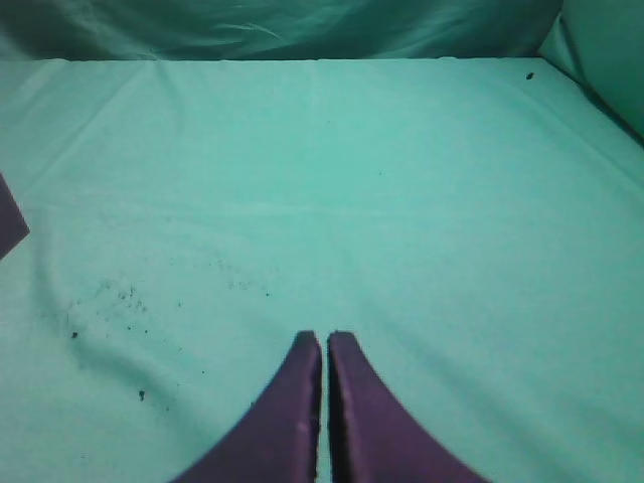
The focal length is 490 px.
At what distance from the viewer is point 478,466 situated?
0.230m

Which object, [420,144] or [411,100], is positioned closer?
[420,144]

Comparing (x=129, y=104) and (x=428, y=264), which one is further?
(x=129, y=104)

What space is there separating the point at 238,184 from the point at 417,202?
6.04 inches

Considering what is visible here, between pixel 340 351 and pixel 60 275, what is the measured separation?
0.304 meters

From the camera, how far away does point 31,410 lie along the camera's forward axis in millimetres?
262

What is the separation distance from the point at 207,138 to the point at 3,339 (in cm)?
26.5

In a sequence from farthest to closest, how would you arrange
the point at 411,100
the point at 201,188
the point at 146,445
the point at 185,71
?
the point at 185,71 → the point at 411,100 → the point at 201,188 → the point at 146,445

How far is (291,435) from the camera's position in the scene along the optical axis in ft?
0.244

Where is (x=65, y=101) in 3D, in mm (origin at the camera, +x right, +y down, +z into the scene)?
(-307, -145, 591)

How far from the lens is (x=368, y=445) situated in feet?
0.235

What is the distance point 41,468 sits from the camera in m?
0.237

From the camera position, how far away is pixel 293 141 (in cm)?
49.0

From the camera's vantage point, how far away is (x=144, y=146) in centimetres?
49.1

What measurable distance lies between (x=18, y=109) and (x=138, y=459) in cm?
49.8

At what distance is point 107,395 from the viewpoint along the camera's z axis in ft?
0.876

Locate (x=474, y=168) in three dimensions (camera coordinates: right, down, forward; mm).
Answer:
(133, -49, 440)
